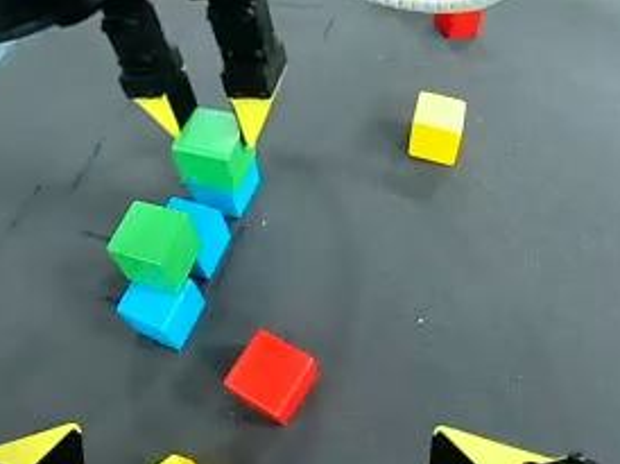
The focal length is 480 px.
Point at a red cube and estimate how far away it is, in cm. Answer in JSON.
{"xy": [270, 374], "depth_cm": 20.5}
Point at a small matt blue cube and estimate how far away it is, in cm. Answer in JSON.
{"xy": [159, 315], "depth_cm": 22.6}
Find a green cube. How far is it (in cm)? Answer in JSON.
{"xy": [155, 243], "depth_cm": 21.3}
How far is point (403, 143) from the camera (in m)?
0.291
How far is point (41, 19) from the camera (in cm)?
9.6
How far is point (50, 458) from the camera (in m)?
0.087
